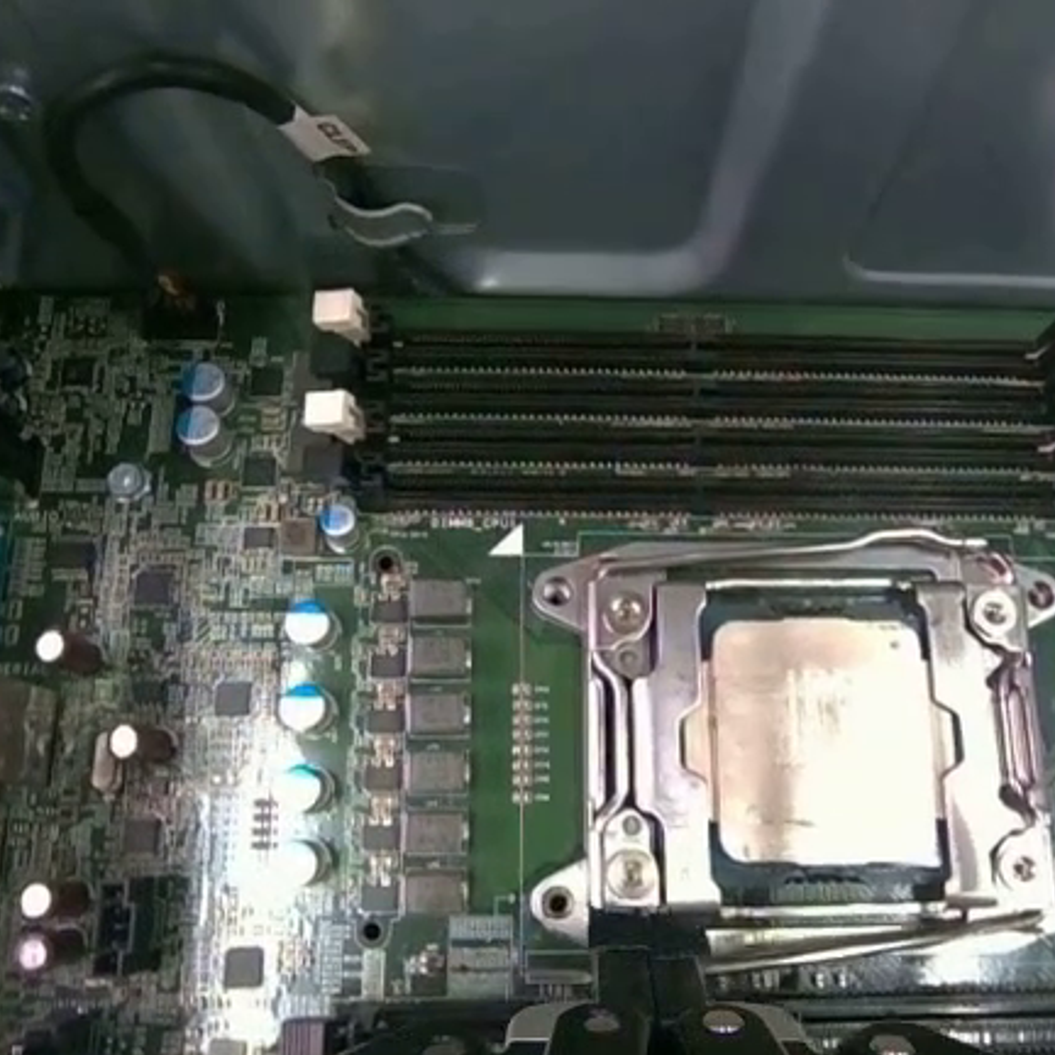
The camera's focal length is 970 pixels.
Tell me the width of the cpu in the real world. I need it in inches. Reply in plain English.

1.6 inches

